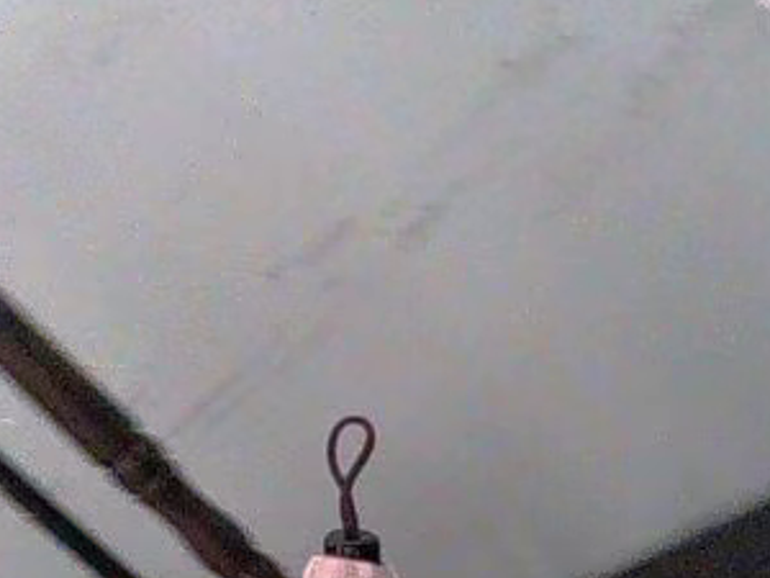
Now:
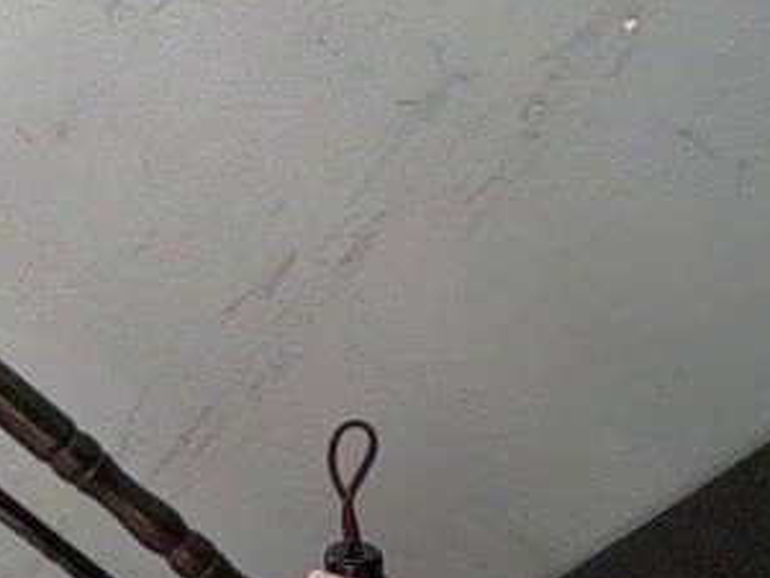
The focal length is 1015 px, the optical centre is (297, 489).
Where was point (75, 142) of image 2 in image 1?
[117, 71]
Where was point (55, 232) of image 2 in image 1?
[82, 170]
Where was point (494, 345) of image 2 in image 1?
[559, 338]
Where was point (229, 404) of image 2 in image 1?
[259, 375]
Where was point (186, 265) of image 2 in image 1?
[228, 221]
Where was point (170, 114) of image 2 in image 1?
[231, 49]
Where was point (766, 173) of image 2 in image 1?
out of view
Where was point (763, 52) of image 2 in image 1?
out of view
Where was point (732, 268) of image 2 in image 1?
out of view
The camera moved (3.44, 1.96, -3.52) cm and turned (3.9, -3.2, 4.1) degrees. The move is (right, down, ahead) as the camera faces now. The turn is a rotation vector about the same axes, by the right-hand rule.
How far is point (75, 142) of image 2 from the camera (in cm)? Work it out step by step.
In image 1: (117, 71)
Lens distortion: small
Without the rotation = (117, 71) rotated by (-3.9, 3.2, -4.1) degrees = (153, 164)
Parallax in x = 153 − 75 = 78 px
Pixels from centre = 153 − 297 = -144 px
Depth = (focal length × move right − pixels from centre × move ahead) ÷ parallax = (1015 × 3.44 − (-144) × (-3.52)) ÷ 78 = (3491.6 − 506.88) ÷ 78 = 2984.72 ÷ 78 = 38.3 cm
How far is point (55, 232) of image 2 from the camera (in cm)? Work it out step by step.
In image 1: (82, 170)
Lens distortion: small
Without the rotation = (82, 170) rotated by (-3.9, 3.2, -4.1) degrees = (125, 261)
Parallax in x = 125 − 55 = 70 px
Pixels from centre = 125 − 297 = -172 px
Depth = (focal length × move right − pixels from centre × move ahead) ÷ parallax = (1015 × 3.44 − (-172) × (-3.52)) ÷ 70 = (3491.6 − 605.44) ÷ 70 = 2886.16 ÷ 70 = 41.2 cm
